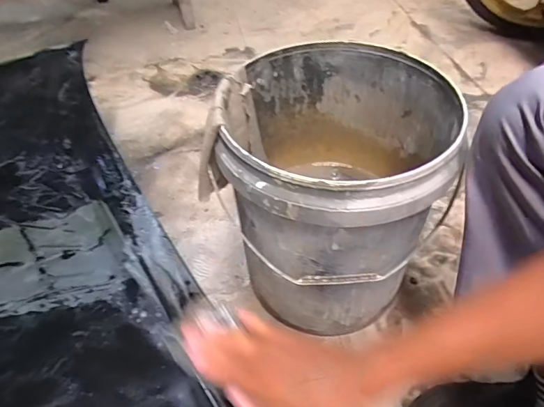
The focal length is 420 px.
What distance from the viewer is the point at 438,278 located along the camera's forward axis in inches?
30.30

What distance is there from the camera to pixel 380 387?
34.5cm

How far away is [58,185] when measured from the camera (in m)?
0.575

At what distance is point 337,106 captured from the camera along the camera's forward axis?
70.3 cm

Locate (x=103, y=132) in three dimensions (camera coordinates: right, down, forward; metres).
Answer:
(-0.265, -0.111, 0.668)

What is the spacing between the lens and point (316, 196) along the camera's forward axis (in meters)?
0.438

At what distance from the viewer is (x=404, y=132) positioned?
26.04 inches

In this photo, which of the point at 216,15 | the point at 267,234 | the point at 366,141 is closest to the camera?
the point at 267,234

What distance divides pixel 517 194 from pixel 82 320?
0.454 meters

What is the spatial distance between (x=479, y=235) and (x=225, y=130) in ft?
0.987

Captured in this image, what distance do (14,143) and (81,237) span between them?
239 millimetres

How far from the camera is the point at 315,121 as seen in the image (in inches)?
28.54

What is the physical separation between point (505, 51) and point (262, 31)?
0.806 metres

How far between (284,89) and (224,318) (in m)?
0.384

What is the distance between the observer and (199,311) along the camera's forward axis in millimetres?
435

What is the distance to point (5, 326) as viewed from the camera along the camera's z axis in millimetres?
427

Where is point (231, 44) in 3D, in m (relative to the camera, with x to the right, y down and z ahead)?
(-0.138, -0.540, 1.438)

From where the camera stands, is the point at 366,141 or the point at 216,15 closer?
the point at 366,141

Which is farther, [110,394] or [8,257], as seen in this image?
[8,257]

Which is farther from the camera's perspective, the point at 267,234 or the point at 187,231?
the point at 187,231

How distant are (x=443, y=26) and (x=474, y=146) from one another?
1.281 m

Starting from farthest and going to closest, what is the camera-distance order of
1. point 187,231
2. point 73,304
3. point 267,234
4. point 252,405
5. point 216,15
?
point 216,15, point 187,231, point 267,234, point 73,304, point 252,405

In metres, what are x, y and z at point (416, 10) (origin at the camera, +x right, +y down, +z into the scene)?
(0.538, -0.719, 1.576)
